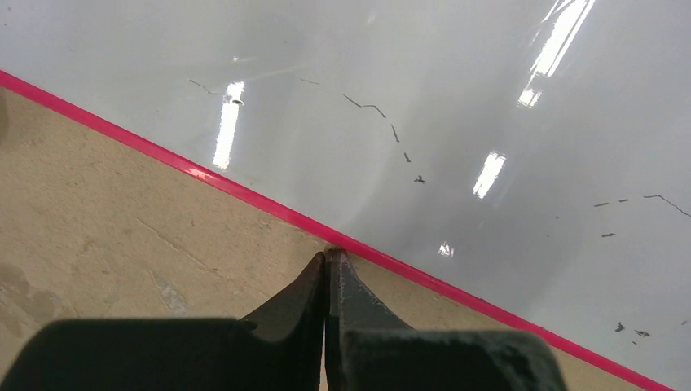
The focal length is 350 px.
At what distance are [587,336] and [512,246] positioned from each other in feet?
0.19

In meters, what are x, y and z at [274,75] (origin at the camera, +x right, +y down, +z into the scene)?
(-0.027, -0.043, 0.122)

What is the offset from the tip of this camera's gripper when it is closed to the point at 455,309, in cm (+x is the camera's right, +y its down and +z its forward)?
(5.4, 2.5, 0.5)

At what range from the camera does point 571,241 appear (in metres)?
0.13

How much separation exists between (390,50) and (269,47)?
1.62 inches

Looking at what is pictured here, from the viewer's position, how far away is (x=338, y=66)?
4.67 inches

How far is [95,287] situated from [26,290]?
0.04 meters

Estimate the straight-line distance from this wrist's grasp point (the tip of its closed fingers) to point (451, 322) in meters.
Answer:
0.06

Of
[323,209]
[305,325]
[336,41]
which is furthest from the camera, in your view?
[323,209]

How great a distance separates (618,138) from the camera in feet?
0.39

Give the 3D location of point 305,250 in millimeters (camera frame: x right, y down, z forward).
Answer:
(-20, 22, 149)

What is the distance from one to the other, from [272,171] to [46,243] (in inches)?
4.67

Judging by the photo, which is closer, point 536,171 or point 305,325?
point 305,325

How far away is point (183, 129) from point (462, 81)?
103 millimetres

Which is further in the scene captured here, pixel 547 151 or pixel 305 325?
pixel 547 151

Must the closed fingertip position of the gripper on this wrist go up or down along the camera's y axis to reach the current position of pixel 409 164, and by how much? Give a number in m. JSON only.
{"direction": "up", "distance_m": 0.037}

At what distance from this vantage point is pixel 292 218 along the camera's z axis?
143 mm

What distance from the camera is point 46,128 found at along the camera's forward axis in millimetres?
139

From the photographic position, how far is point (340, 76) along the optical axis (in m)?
0.12

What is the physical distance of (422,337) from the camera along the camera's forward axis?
0.03m

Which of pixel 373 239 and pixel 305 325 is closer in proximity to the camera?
pixel 305 325

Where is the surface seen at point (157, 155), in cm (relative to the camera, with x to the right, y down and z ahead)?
(-7.7, -1.7, 13.8)

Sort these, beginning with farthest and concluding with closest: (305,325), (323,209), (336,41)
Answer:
(323,209) → (336,41) → (305,325)

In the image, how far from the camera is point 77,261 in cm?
16.4

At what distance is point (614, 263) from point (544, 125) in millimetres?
65

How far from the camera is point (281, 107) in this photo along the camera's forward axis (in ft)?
0.41

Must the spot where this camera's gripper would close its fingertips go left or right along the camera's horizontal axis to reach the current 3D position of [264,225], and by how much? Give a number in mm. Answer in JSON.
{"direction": "left", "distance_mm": 28}
